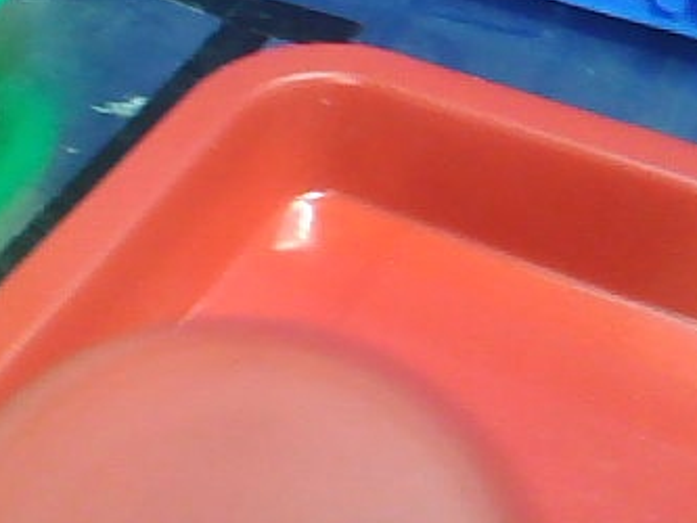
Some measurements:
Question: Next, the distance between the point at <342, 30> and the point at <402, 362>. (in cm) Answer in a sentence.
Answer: From the point at <342, 30> to the point at <402, 362> it is 12.6 centimetres.

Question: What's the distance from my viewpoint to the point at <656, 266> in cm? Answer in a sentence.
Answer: The distance from the camera to the point at <656, 266> is 23.7 centimetres.

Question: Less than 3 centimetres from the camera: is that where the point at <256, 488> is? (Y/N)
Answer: N

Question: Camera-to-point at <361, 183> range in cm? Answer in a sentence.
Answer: Relative to the camera, the point at <361, 183> sits at a depth of 25.6 centimetres.

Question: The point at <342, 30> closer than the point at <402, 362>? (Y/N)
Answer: N

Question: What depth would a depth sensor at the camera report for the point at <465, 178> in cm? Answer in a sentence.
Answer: The estimated depth of the point at <465, 178> from the camera is 24.7 centimetres.

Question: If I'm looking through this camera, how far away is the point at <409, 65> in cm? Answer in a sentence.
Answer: The picture puts the point at <409, 65> at a depth of 25.2 centimetres.

